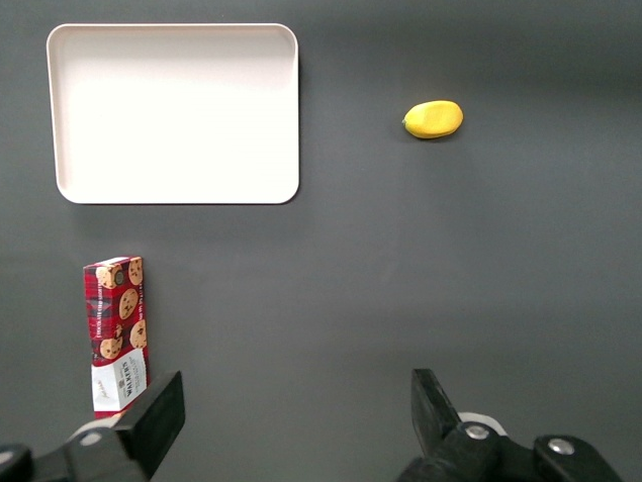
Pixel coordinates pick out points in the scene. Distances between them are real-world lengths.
Euclidean distance pixel (180, 436) to pixel (591, 404):
696 mm.
Euclidean distance pixel (80, 425) to pixel (495, 394):
708 mm.
Euclidean distance pixel (352, 80) to pixel (486, 367):
512 mm.
depth of pixel (57, 428):
669 mm.
pixel (591, 404) depth estimate:
644 mm.
depth of pixel (180, 436):
665 mm.
pixel (486, 367) depth:
642 mm.
